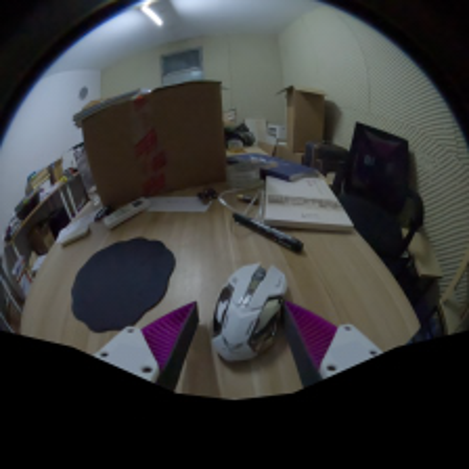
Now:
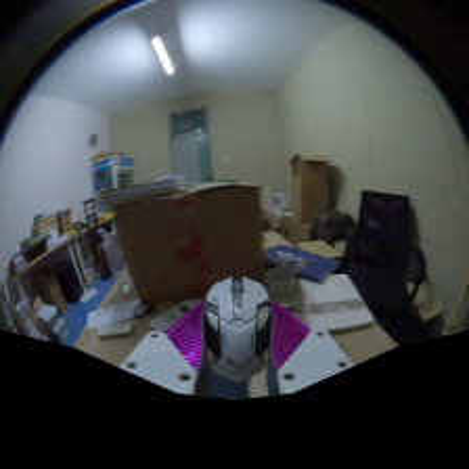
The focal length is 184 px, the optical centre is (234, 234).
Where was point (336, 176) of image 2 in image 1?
[332, 112]
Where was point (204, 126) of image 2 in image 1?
[198, 64]
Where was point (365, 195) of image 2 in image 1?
[359, 128]
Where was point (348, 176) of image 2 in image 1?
[345, 113]
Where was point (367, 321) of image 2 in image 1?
[343, 224]
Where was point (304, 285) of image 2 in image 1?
[270, 181]
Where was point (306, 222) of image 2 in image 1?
[299, 151]
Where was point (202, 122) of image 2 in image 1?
[195, 60]
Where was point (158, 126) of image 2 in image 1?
[149, 68]
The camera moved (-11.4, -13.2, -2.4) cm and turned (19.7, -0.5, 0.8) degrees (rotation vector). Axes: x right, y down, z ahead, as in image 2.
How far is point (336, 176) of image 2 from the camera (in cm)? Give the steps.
Same point in image 1: (332, 112)
Lens distortion: too large to triangulate
Depth by eye ≈ 194.7 cm
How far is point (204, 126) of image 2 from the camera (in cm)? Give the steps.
Same point in image 1: (198, 64)
Lens distortion: too large to triangulate
Depth by eye ≈ 331.7 cm
